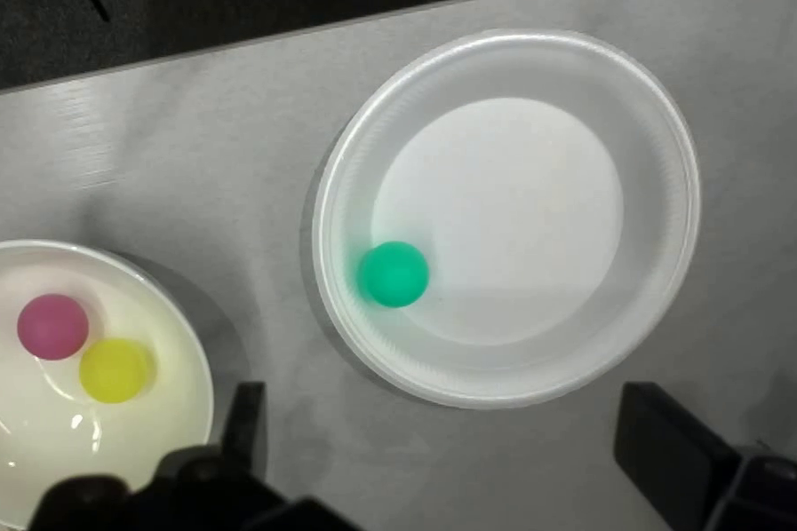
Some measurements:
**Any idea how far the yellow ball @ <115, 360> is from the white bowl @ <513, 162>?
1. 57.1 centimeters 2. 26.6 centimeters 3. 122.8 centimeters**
2

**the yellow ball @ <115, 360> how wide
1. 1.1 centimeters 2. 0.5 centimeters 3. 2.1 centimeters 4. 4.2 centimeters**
4

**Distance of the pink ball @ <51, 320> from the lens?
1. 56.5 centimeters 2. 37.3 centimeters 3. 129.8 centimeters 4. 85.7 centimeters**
2

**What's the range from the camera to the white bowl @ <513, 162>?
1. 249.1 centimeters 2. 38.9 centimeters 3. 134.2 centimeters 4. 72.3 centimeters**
2

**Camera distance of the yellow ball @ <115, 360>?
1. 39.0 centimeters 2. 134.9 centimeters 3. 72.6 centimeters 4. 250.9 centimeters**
1

